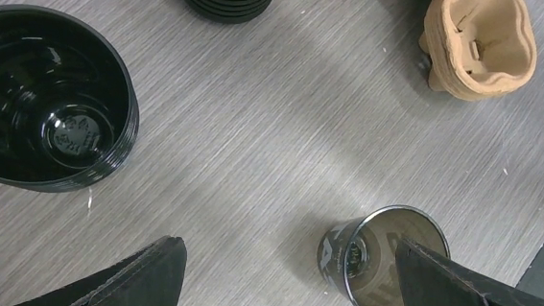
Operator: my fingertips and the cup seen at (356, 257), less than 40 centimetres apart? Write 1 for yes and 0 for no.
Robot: 1
